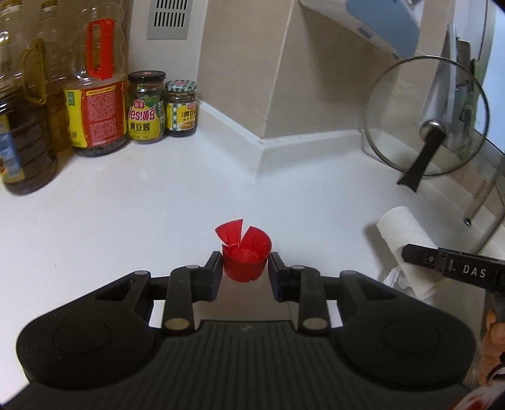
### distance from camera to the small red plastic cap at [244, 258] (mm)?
146

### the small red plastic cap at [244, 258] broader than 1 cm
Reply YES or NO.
YES.

